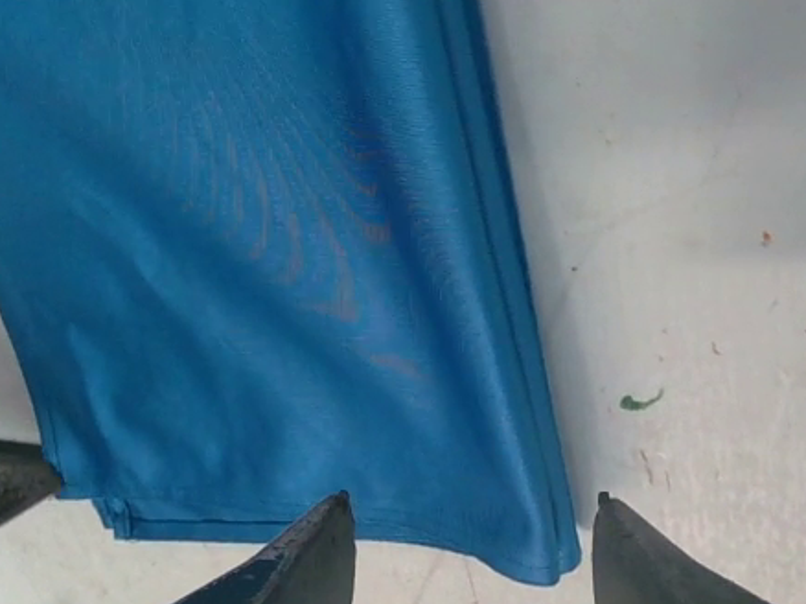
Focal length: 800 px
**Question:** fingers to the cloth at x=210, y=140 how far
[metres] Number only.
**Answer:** 0.147

